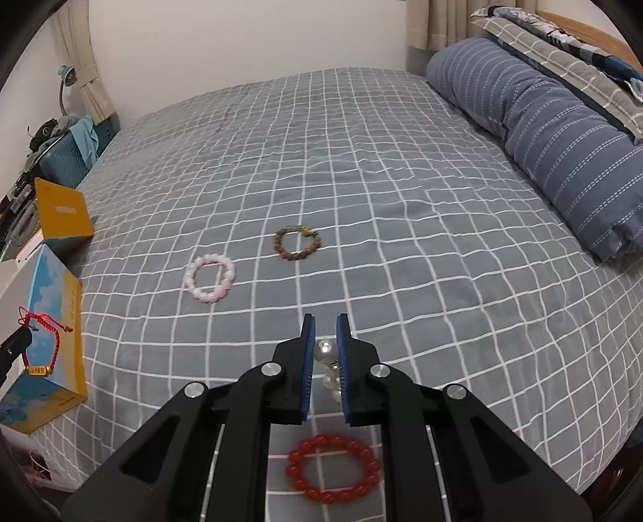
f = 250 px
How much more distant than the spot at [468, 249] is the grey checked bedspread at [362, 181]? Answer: 118mm.
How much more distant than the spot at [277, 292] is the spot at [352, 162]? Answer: 176mm.
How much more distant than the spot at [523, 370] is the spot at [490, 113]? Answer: 267mm.
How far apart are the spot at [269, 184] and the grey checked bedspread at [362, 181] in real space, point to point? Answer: 158mm.
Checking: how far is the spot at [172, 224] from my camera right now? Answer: 357mm.
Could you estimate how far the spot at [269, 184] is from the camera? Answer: 405mm.
